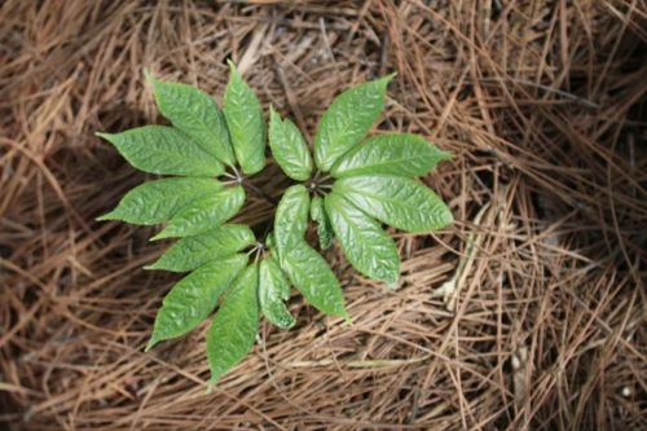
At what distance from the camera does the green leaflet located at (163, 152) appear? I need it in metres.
0.506
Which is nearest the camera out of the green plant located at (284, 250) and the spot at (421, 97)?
green plant located at (284, 250)
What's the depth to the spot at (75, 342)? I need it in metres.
0.595
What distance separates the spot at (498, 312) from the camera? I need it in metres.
0.578
